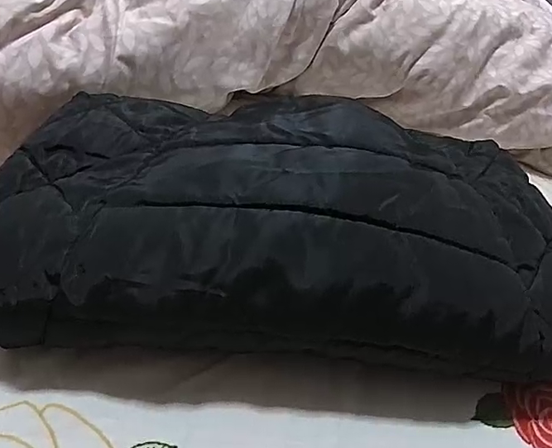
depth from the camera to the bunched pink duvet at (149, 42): 20.8 in
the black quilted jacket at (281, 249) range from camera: 11.9 in
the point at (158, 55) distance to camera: 21.3 in
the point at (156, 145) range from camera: 15.5 in
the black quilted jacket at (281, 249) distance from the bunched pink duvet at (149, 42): 13.6 in
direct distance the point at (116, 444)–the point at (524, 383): 12.8 in
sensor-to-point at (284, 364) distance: 13.8 in
